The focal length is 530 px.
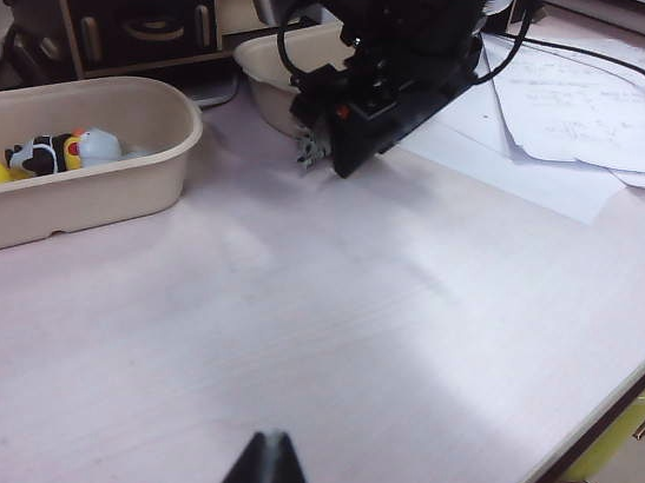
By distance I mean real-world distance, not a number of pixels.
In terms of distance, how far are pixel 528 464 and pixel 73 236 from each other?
259 millimetres

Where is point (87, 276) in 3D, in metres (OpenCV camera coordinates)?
(-0.123, 0.018, 0.283)

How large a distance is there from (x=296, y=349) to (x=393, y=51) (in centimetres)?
16.4

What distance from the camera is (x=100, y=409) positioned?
0.23 meters

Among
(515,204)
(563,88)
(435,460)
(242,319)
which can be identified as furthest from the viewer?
(563,88)

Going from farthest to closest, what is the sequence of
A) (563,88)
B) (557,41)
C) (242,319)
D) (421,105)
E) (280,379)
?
1. (557,41)
2. (563,88)
3. (421,105)
4. (242,319)
5. (280,379)

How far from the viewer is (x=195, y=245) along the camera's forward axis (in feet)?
1.01

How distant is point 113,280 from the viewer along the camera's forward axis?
282 mm

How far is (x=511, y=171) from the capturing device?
38.9 cm

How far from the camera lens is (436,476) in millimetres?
211

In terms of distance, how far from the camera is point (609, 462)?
1005mm

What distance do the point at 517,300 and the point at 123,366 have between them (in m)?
0.20

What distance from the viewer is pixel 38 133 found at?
13.65 inches

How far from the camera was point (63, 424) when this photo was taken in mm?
219

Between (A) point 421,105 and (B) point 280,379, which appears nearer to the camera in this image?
(B) point 280,379

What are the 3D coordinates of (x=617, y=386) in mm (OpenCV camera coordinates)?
(136, 67, 248)

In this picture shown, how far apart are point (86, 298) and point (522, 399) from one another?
0.21 meters

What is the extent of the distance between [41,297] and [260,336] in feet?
0.37

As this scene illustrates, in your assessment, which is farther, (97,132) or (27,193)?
(97,132)

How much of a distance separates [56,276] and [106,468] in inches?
4.61

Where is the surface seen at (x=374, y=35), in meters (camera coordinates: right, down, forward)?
(0.028, -0.112, 0.290)

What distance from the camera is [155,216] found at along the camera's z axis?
326 millimetres
